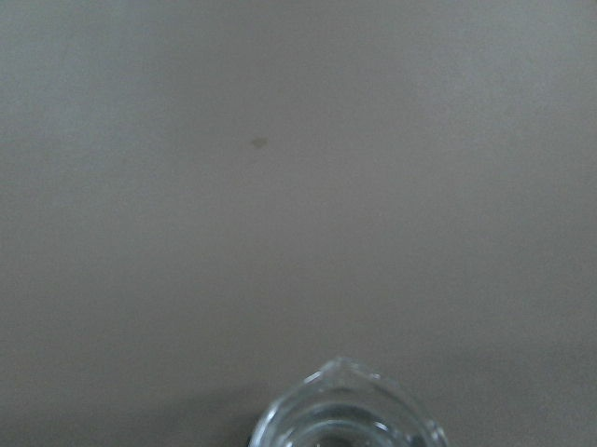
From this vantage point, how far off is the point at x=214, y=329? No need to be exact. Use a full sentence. The range from the camera to the point at x=214, y=329 is 19 centimetres.
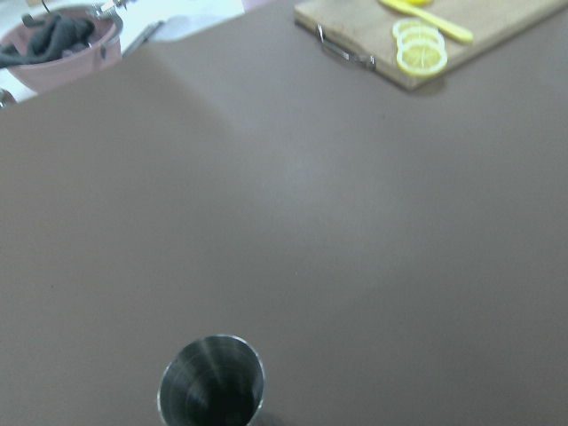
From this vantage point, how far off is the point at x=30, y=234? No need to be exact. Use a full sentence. The range from the camera to the point at x=30, y=234 is 40 centimetres.
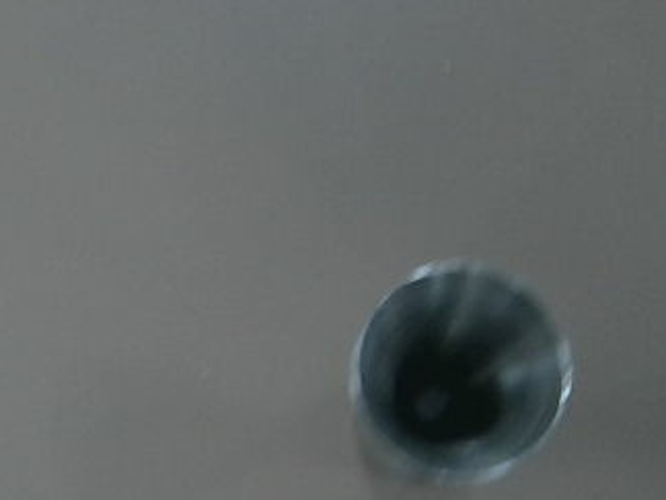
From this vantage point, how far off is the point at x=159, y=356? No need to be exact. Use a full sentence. The range from the camera to the point at x=159, y=356 is 33 centimetres.
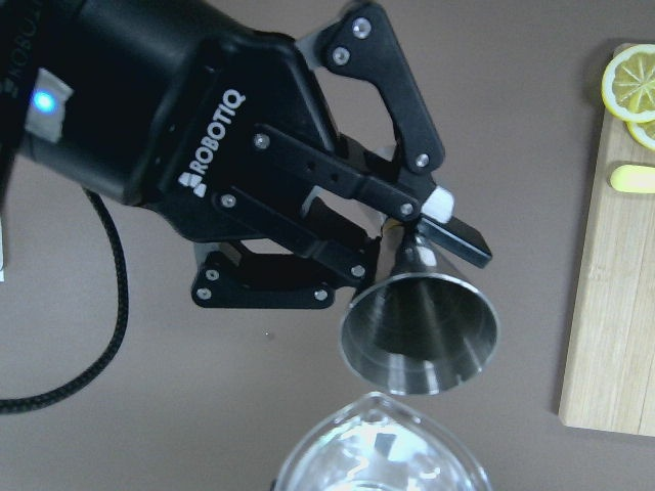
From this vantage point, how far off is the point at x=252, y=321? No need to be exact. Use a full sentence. The range from the camera to the point at x=252, y=321 is 47 centimetres.
